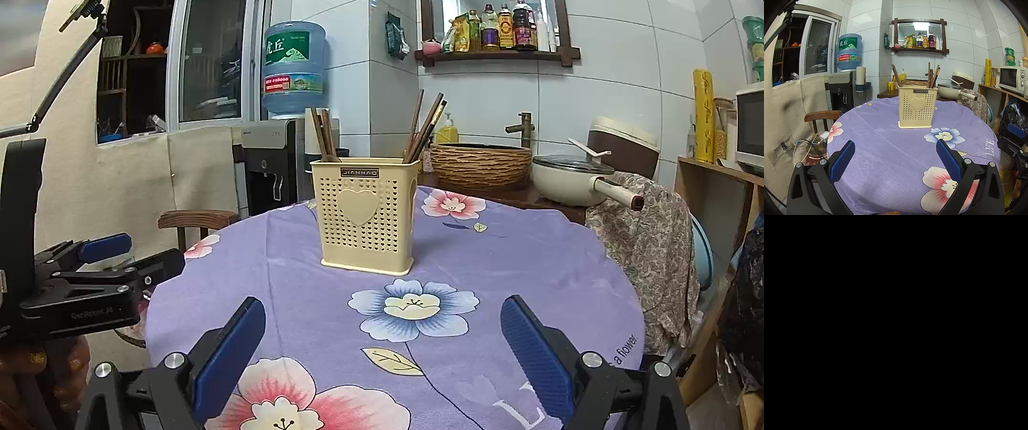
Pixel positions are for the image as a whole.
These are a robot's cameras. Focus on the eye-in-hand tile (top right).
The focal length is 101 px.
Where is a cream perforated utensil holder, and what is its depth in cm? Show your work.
Location: (917, 107)
Opposite edges: (899, 106), (935, 106)
Size in pixels = 935 - 899 = 36 px
True size ≈ 13.3 cm
Distance from the camera = focal length * true size / size in pixels = 101 * 13.3 / 36 = 37.3 cm
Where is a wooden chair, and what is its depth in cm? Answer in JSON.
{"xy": [821, 116], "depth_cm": 47.6}
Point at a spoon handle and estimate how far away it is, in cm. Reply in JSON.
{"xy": [896, 75], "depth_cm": 37.5}
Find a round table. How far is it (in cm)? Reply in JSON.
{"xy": [879, 148], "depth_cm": 27.0}
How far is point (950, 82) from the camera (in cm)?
117.9
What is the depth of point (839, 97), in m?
0.924
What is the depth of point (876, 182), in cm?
16.4
